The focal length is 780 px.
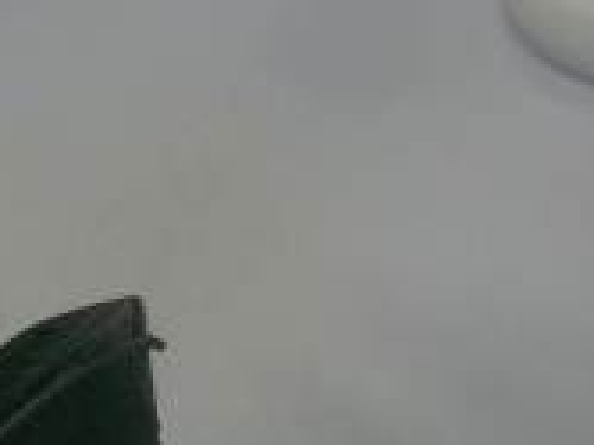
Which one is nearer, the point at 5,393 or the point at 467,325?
the point at 5,393

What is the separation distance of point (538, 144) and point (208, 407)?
12.6 cm

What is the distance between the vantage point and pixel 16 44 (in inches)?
13.69

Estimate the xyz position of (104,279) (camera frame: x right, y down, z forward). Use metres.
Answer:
(-0.055, 0.017, 0.241)

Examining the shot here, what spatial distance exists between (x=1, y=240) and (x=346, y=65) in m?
0.128

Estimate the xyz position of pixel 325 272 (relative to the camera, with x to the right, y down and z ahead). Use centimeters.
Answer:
(0.9, 1.4, 22.1)

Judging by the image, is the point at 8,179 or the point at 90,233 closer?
the point at 90,233

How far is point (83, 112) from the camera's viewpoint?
0.993 ft

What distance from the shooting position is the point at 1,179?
0.286 meters

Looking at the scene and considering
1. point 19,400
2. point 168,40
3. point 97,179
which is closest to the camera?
point 19,400

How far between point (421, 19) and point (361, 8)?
2.7 cm

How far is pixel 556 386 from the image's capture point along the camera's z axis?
0.177m

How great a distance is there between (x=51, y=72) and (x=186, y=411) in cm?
17.5

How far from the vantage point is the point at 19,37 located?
1.149 feet

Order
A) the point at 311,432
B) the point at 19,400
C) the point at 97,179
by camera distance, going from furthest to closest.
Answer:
the point at 97,179 > the point at 311,432 > the point at 19,400

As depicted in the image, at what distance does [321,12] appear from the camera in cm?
31.4

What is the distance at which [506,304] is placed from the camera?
19.7 centimetres

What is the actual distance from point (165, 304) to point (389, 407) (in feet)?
0.247

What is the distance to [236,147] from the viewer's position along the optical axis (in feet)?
0.882

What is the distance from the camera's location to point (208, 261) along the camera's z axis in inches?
9.28

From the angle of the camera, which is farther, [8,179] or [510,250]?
[8,179]

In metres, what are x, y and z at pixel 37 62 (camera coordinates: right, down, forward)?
(-0.099, -0.062, 0.334)

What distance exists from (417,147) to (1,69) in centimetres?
17.8
